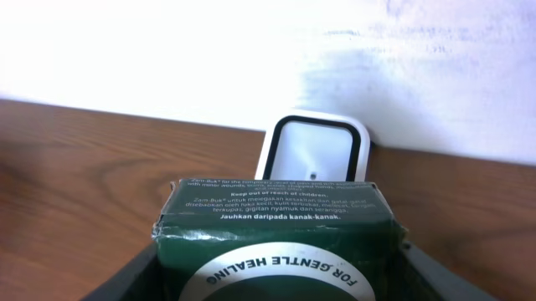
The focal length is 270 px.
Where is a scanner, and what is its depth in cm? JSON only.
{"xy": [316, 155], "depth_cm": 20.6}
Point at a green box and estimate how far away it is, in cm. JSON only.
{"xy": [277, 238], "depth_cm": 6.5}
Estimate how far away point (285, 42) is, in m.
0.218
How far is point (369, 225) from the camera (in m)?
0.067
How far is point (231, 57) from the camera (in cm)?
24.7
